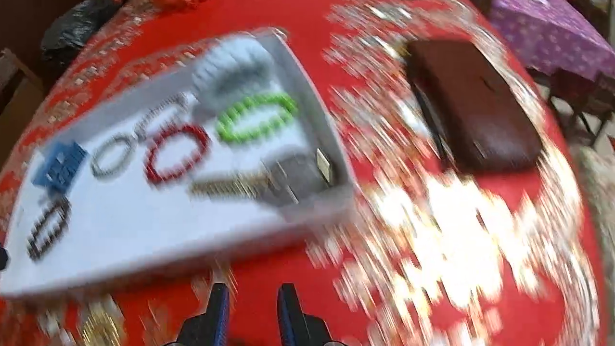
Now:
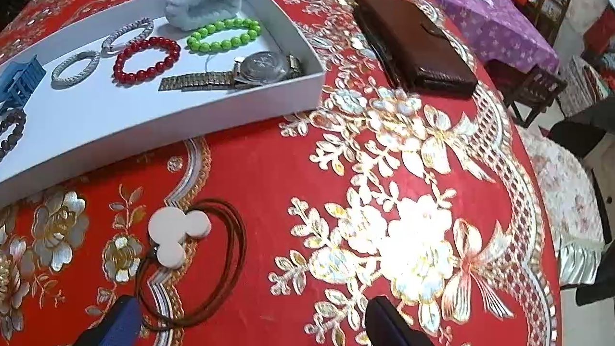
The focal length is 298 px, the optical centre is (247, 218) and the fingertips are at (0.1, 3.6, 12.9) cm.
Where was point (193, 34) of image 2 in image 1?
[222, 118]
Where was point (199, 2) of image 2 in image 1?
[225, 81]
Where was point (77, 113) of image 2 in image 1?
[114, 215]
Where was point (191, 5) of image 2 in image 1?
[216, 86]
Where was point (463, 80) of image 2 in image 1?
[527, 156]
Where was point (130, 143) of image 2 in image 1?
[159, 264]
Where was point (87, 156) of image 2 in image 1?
[118, 275]
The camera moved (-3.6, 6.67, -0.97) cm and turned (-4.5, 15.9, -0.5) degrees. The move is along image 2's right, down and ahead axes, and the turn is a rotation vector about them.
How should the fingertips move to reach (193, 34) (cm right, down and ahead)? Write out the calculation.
Same point in image 1: (222, 118)
Lens distortion: too large to triangulate
Depth: about 23.5 cm
Right of the camera: about -5.0 cm
Down from the camera: about -17.1 cm
Offset = (right, down, depth) - fingertips = (-5.0, -17.1, 23.5) - (0.1, 3.6, 12.9) = (-5.1, -20.7, 10.6) cm
Would the fingertips close on that exact spot? no
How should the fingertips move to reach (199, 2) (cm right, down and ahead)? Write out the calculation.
Same point in image 1: (225, 81)
Lens distortion: too large to triangulate
Depth: about 22.3 cm
Right of the camera: about -4.5 cm
Down from the camera: about -20.3 cm
Offset = (right, down, depth) - fingertips = (-4.5, -20.3, 22.3) - (0.1, 3.6, 12.9) = (-4.6, -23.9, 9.4) cm
Would the fingertips close on that exact spot? no
